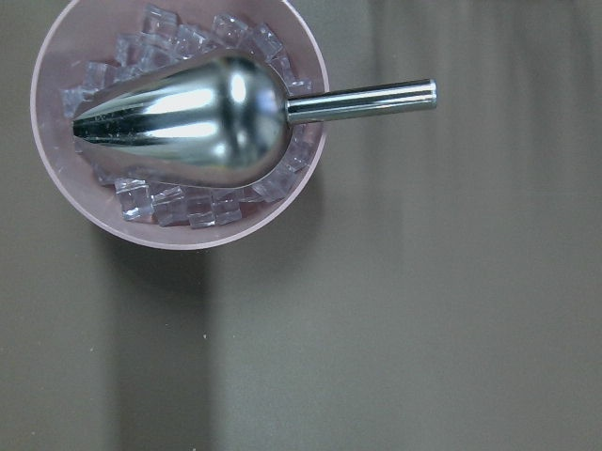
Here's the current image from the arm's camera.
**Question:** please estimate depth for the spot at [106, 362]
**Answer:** approx. 0.379 metres

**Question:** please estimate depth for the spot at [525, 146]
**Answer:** approx. 0.402 metres

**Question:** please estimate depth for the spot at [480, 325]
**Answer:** approx. 0.396 metres

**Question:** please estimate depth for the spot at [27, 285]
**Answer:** approx. 0.377 metres

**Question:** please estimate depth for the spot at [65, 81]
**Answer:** approx. 0.309 metres

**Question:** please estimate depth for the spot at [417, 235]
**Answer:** approx. 0.396 metres

